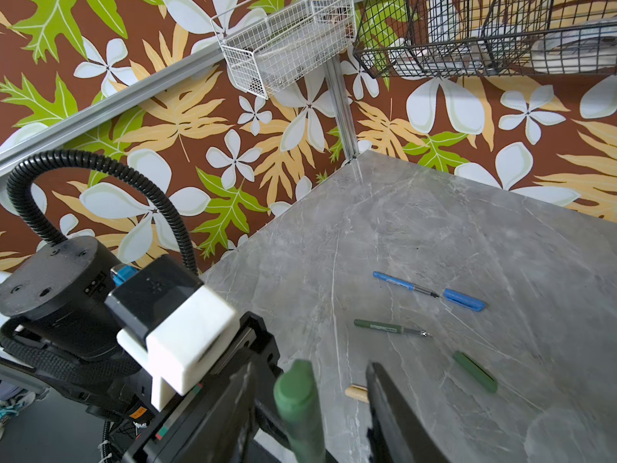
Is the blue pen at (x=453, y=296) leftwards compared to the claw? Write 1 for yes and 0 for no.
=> 0
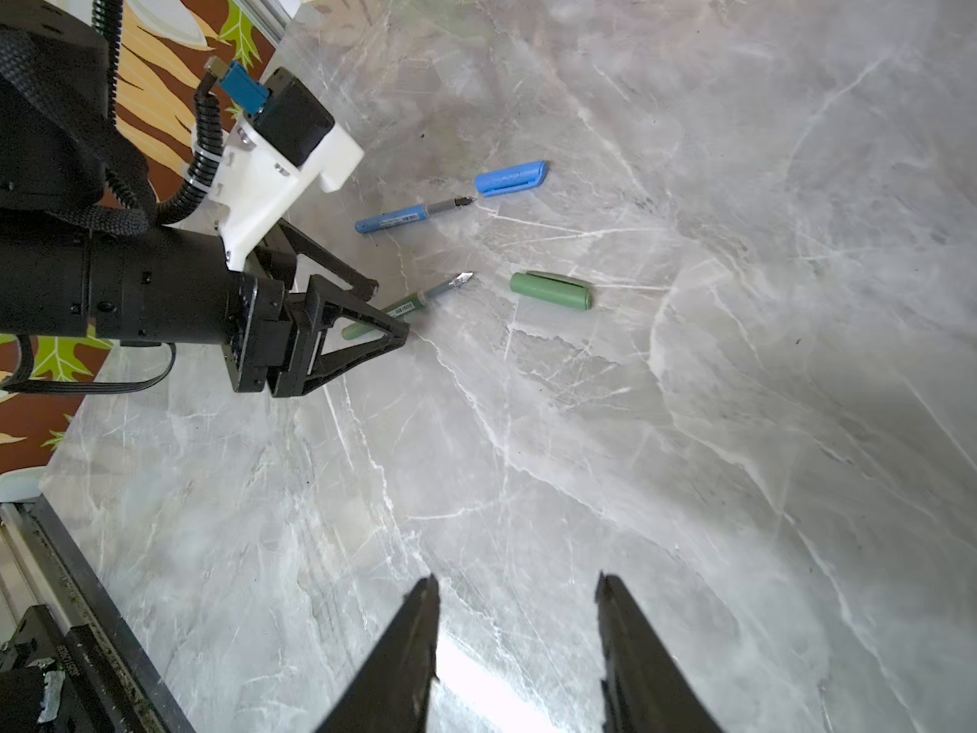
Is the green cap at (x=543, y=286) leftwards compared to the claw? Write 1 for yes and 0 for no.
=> 0
